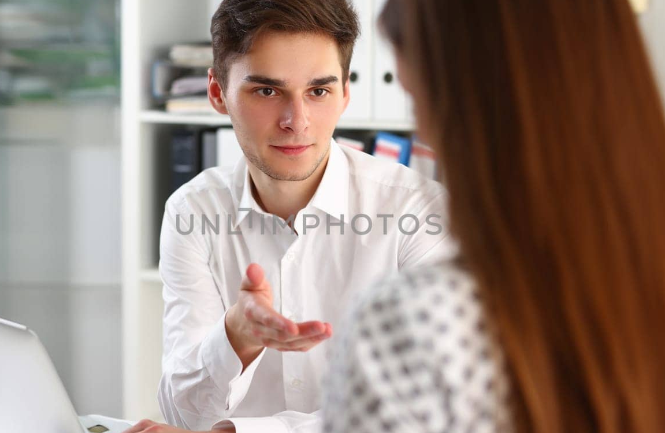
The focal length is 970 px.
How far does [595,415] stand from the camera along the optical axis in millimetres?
630

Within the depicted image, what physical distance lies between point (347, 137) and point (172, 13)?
0.68 metres

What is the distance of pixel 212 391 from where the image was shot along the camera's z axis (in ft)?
4.85

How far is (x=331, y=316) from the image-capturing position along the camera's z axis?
1719 mm

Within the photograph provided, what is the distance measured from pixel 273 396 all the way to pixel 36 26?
6.69 ft

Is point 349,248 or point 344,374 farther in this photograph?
point 349,248

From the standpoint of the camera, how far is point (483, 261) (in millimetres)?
647

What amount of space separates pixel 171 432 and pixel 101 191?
2.22 metres

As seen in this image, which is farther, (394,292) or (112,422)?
(112,422)

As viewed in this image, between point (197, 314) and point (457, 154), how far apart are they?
103 cm

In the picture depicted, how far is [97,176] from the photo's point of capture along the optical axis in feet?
11.0

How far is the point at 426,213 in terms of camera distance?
172cm

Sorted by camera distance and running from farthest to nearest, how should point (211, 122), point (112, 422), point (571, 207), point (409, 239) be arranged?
point (211, 122) > point (409, 239) > point (112, 422) > point (571, 207)

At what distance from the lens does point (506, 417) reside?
64 centimetres

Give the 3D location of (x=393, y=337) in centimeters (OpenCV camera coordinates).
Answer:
(4, 8, 64)

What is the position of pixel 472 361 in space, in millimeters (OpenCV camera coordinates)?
(92, 95, 638)

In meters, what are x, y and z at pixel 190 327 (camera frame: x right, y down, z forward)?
(-0.24, 0.19, 1.62)

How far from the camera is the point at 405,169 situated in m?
1.79

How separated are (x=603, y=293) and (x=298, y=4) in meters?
1.14

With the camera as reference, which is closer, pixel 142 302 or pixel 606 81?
pixel 606 81

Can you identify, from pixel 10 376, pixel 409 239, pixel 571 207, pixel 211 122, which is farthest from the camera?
pixel 211 122

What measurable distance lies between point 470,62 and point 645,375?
0.24 m

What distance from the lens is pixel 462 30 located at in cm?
67
